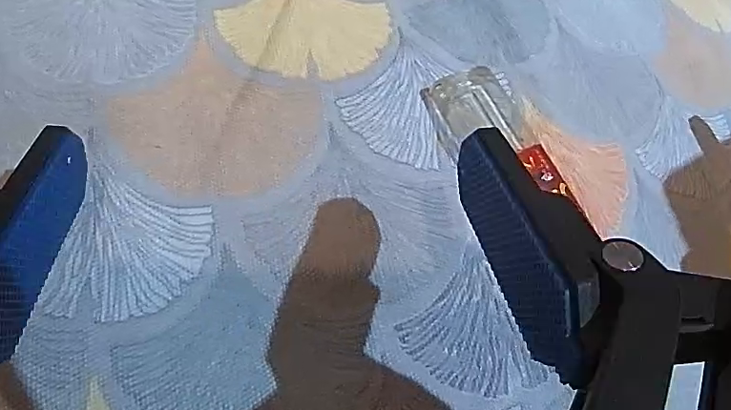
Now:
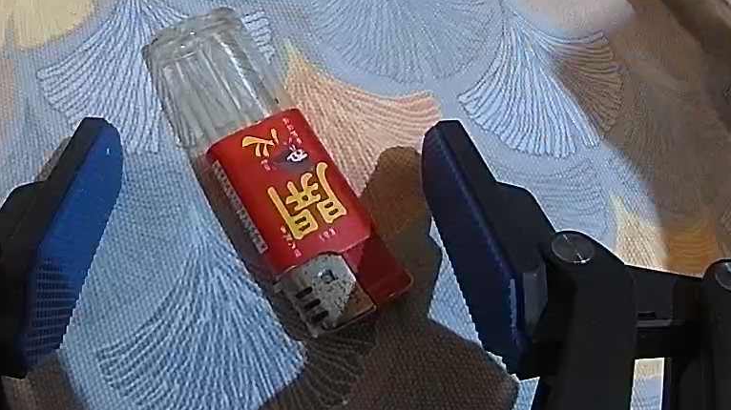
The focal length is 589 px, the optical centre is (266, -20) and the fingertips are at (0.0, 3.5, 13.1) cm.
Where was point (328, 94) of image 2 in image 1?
[555, 138]
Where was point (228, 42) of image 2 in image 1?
[486, 92]
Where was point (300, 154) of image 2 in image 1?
[549, 176]
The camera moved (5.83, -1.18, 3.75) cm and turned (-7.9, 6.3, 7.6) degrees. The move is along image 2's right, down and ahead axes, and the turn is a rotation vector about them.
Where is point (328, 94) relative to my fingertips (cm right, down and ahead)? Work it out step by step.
Match in image 1: (555, 138)
Lens distortion: too large to triangulate
Depth ≈ 13.4 cm
Right of the camera = (x - centre x) * depth / focal length = (328 - 266) * 13.4 / 589 = 1.4 cm
Down from the camera = (y - centre y) * depth / focal length = (94 - (-20)) * 13.4 / 589 = 2.6 cm
From the fingertips = (right, down, depth) - fingertips = (1.4, 2.6, 13.4) - (0.0, 3.5, 13.1) = (1.4, -0.9, 0.3) cm
Between the fingers? maybe
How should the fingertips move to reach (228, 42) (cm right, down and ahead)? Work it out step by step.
Match in image 1: (486, 92)
Lens distortion: too large to triangulate
Depth ≈ 13.9 cm
Right of the camera = (x - centre x) * depth / focal length = (228 - 266) * 13.9 / 589 = -0.9 cm
Down from the camera = (y - centre y) * depth / focal length = (42 - (-20)) * 13.9 / 589 = 1.5 cm
From the fingertips = (right, down, depth) - fingertips = (-0.9, 1.5, 13.9) - (0.0, 3.5, 13.1) = (-0.9, -2.0, 0.8) cm
Between the fingers? maybe
